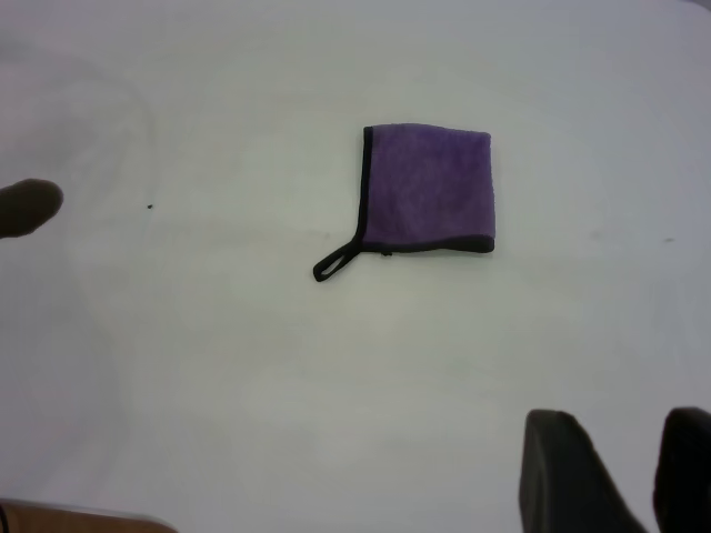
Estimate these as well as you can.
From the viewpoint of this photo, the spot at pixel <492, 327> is 519 millimeters away.
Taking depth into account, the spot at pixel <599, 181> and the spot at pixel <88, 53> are 492 millimeters apart.
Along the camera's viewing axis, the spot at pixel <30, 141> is 603 millimeters out.
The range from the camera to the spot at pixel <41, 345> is 507 millimeters.
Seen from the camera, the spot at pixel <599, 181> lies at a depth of 590 millimeters.
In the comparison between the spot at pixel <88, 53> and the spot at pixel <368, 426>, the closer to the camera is the spot at pixel <368, 426>.
